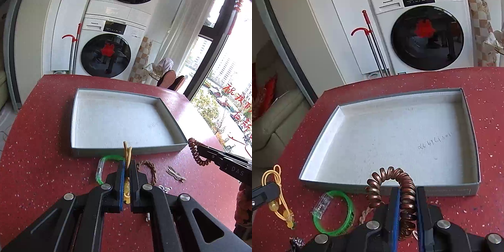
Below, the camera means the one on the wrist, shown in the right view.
Estimate the distance between the camera and the spot at pixel 469,165. I need it in cm.
Answer: around 20.6 centimetres
What's the depth to the spot at pixel 353,96 in cm?
Answer: around 49.7 centimetres
Say which is more distant from the camera: the tray at 454,190 or the brown spiral hair coil at 404,185.
Answer: the tray
Camera distance of the spot at pixel 297,89 in cm?
Answer: around 117.4 centimetres
Give me the depth of the spot at pixel 488,216. I need it in cm.
Answer: around 15.0 centimetres
If I drew a straight line from the tray at 454,190 to the brown spiral hair coil at 404,185, how long would it be in cm?
Answer: around 10.0 centimetres
